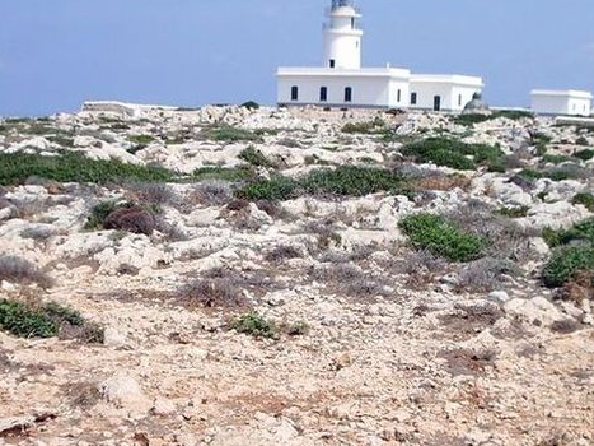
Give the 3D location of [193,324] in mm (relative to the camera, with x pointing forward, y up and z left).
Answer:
(10371, -1082, 1101)

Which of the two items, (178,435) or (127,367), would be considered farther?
(127,367)

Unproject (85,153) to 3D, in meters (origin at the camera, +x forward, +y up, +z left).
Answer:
(24.16, 1.70, 5.19)

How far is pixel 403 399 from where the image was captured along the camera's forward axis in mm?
8481

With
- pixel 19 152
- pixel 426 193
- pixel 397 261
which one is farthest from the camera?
pixel 19 152

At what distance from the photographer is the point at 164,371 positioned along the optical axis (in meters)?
8.78

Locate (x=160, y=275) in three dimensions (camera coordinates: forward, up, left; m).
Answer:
(12.38, -0.67, 1.73)

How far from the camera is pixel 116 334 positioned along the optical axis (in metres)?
9.72

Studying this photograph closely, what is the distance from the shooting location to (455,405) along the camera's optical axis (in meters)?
8.39

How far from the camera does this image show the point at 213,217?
53.3 feet

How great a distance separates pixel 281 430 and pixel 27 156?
15.4m

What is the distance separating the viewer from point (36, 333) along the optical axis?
9579mm

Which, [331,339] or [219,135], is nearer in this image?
[331,339]

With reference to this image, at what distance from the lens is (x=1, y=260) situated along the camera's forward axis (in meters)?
12.0

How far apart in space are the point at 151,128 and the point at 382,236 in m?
28.4

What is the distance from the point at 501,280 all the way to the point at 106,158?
504 inches

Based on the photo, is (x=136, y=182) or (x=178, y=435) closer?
(x=178, y=435)

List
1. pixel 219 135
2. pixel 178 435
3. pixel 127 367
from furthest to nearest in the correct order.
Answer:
pixel 219 135 > pixel 127 367 > pixel 178 435

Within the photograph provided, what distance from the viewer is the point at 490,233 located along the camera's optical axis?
49.7 ft

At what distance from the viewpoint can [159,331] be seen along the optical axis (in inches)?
396

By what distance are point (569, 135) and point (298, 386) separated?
1450 inches

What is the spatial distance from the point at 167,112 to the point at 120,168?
3490cm

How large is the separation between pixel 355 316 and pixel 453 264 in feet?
9.95
